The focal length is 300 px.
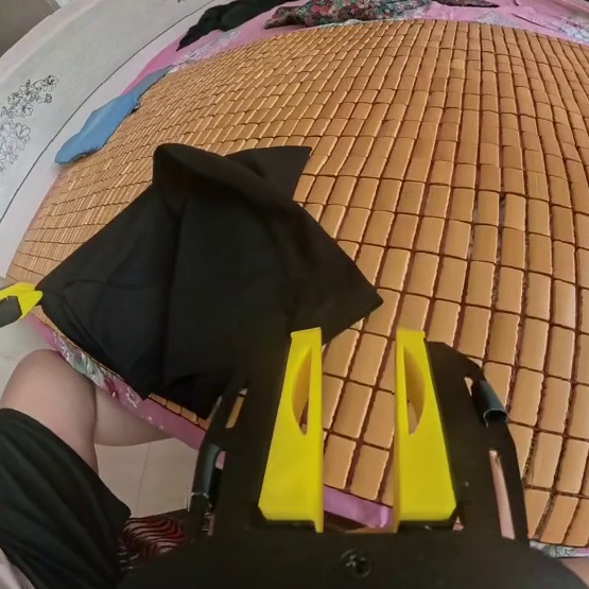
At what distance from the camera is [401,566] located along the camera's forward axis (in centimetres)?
3.5

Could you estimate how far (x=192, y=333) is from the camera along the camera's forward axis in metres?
0.284

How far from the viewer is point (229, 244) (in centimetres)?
30.8

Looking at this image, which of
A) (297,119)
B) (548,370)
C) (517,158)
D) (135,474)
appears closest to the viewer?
(548,370)

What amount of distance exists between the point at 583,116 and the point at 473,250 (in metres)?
0.311

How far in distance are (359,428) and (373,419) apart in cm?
1.2

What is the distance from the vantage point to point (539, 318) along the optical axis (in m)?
0.175

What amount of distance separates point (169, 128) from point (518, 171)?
63.3 cm

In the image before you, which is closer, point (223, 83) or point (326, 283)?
point (326, 283)

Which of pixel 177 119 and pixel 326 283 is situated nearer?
pixel 326 283

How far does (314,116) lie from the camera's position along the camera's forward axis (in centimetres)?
39.3

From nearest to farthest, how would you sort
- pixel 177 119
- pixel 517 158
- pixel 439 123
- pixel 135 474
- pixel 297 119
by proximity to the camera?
pixel 517 158 → pixel 439 123 → pixel 297 119 → pixel 177 119 → pixel 135 474

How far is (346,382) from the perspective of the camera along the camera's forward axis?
0.217 meters

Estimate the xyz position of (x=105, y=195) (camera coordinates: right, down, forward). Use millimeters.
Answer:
(-395, -207, 548)

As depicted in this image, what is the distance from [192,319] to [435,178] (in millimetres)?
279

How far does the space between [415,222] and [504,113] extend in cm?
22.8

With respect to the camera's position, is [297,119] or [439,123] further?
[297,119]

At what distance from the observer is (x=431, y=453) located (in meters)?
0.059

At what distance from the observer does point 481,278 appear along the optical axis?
0.207m

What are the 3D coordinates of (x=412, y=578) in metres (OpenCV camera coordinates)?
(0.017, 0.048, 0.032)

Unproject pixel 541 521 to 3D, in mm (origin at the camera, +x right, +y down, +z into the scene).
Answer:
(165, 157, 117)

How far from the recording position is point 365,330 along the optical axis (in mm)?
229

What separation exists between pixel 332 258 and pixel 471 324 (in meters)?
0.131
